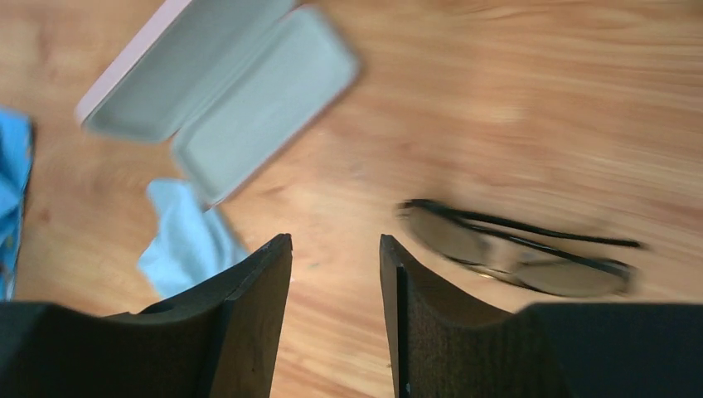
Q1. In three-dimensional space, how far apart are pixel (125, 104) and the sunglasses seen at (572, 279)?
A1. Around 32.5 cm.

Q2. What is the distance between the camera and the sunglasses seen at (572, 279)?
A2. The depth is 22.9 cm.

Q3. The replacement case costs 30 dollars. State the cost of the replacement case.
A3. The replacement case costs 30 dollars.

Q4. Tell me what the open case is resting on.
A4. The open case is resting on a wooden surface.

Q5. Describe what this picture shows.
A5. A dark two-fingered gripper is above a wooden surface holding an open case with a grey interior, a light blue cloth, a pair of dark-framed glasses and a brighter blue item at the left edge.

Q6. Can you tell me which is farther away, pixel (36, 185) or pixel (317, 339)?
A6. Pixel (36, 185) is the more distant one.

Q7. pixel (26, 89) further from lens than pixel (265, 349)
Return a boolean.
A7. True

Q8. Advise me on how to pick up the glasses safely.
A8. Grip them gently by the frame and avoid pressing on or scratching the lenses.

